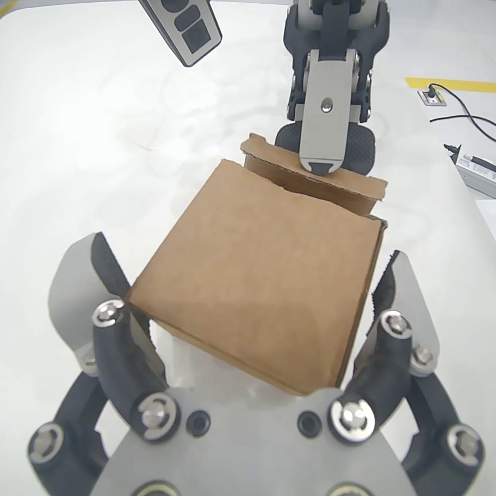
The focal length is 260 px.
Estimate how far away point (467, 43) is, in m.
1.618
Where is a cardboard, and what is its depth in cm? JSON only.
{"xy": [262, 274], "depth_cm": 9.7}
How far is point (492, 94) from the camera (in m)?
1.352
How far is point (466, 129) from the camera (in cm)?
119.9
